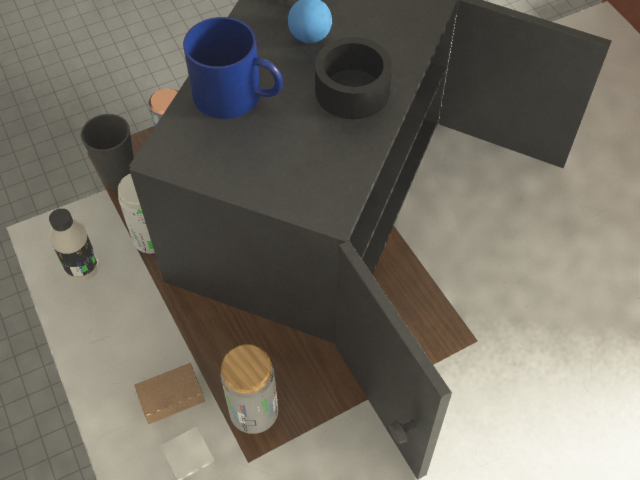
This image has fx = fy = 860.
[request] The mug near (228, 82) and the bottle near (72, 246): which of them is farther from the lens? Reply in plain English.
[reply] Seen from the camera, of the mug near (228, 82) and the bottle near (72, 246) the further one is the bottle.
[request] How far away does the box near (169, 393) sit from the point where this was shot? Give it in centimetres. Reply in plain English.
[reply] The box near (169, 393) lies at roughly 115 cm from the camera.
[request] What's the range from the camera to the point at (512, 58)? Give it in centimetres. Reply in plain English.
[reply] The range from the camera to the point at (512, 58) is 126 cm.
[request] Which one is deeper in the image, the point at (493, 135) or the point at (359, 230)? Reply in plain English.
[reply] In this photo, of the point at (359, 230) and the point at (493, 135), the more distant one is the point at (493, 135).
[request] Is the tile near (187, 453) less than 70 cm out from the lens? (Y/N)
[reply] N
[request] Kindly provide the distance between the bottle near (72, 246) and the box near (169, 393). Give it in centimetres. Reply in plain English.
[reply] Going straight from the bottle near (72, 246) to the box near (169, 393) covers 25 cm.
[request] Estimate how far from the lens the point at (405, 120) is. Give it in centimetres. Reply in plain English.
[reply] Along the camera's viewing axis, the point at (405, 120) is 127 cm out.
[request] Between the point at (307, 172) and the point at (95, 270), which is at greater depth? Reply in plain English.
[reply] Of the point at (307, 172) and the point at (95, 270), the more distant from the viewpoint is the point at (95, 270).
